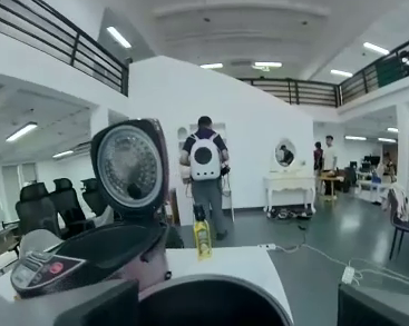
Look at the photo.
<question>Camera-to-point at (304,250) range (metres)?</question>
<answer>I'd say 1.54 m.</answer>
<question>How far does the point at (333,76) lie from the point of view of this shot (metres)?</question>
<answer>I'd say 6.11 m.</answer>
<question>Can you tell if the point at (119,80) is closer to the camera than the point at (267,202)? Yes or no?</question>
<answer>no</answer>
